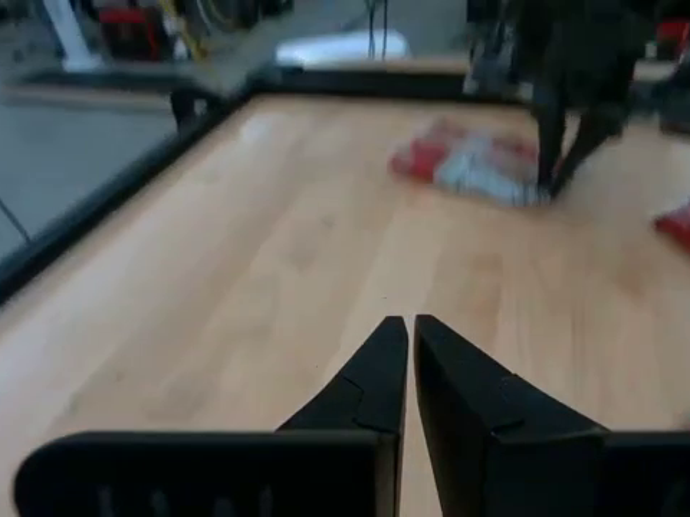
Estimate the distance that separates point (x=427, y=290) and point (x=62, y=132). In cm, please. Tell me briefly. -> Looks like 324.3 cm.
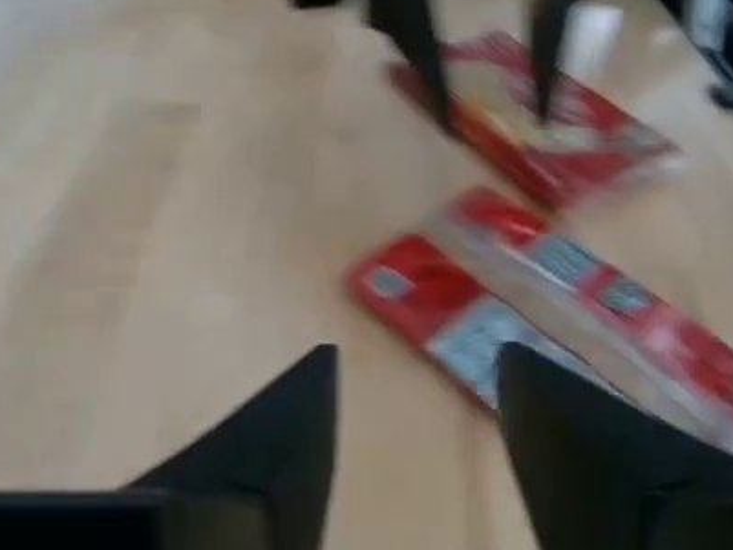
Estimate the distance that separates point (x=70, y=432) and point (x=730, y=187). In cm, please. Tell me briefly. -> Looks like 39.5 cm.
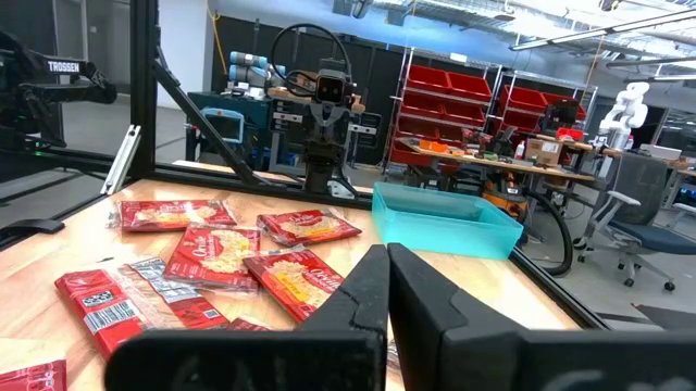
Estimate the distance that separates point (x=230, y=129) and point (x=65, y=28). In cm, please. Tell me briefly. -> Looks like 293.4 cm.
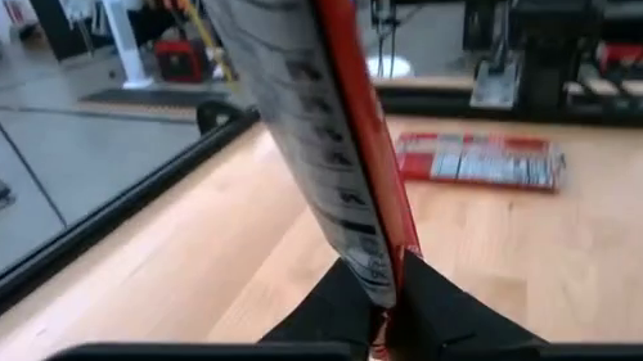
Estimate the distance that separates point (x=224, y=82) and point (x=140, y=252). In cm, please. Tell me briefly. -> Looks like 383.6 cm.
